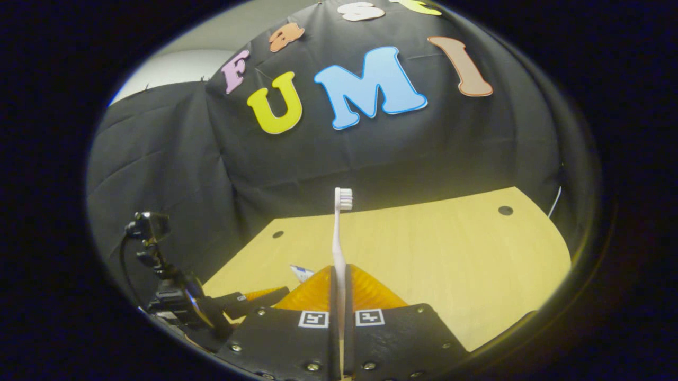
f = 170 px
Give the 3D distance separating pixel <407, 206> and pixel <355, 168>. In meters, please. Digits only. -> 0.258
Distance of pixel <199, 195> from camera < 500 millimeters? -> nope
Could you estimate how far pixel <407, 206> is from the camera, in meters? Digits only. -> 0.581
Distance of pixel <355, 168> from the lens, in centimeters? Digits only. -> 65.0
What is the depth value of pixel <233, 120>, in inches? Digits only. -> 31.0
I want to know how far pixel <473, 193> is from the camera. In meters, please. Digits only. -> 0.487
